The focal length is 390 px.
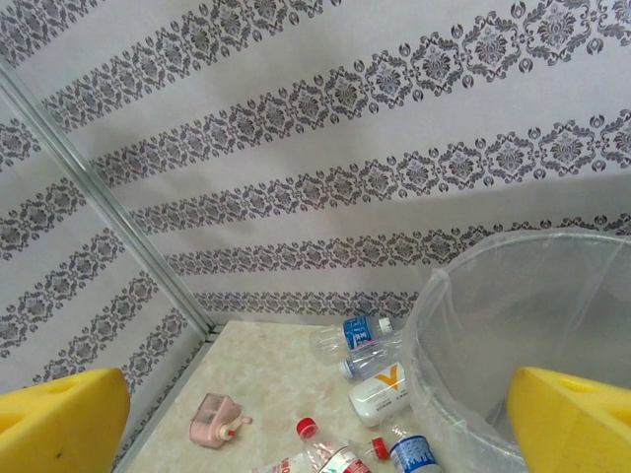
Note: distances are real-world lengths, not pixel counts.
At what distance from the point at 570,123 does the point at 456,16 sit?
0.174 m

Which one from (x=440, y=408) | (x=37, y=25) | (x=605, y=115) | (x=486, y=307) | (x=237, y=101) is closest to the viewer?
(x=440, y=408)

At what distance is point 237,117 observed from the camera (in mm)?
604

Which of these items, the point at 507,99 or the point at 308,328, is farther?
the point at 308,328

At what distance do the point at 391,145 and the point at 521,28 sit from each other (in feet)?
0.644

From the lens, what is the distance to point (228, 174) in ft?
2.274

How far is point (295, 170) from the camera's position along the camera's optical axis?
2.057 ft

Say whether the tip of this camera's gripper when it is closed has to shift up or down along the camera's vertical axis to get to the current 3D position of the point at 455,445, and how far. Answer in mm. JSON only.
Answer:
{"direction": "down", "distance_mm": 129}

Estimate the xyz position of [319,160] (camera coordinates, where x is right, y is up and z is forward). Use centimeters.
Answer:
(0.6, 12.4, 59.6)

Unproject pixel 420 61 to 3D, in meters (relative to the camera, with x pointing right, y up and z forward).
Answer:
(0.122, 0.209, 0.450)

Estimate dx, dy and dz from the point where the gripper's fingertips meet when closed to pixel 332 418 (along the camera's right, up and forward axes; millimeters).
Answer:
(29, -279, 591)

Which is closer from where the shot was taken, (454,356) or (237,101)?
(454,356)

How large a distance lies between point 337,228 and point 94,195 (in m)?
0.564

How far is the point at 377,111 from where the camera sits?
51.0 centimetres

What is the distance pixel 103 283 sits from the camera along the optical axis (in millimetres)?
867

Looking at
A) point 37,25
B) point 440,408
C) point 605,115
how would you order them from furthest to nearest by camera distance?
point 37,25, point 605,115, point 440,408

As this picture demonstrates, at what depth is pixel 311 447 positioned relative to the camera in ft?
1.932

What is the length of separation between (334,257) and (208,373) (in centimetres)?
44.3

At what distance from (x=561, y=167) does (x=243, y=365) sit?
0.728m

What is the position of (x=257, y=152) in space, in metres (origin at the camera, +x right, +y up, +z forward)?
(-0.095, 0.144, 0.633)

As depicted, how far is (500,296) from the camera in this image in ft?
1.579

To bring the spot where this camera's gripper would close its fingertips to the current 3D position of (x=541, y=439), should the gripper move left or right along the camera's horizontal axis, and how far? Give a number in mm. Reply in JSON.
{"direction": "right", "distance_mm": 48}

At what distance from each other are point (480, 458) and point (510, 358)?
0.283m

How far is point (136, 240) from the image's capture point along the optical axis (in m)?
0.925

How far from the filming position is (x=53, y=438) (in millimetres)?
69

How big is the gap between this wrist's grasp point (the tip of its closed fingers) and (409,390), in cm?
29.7
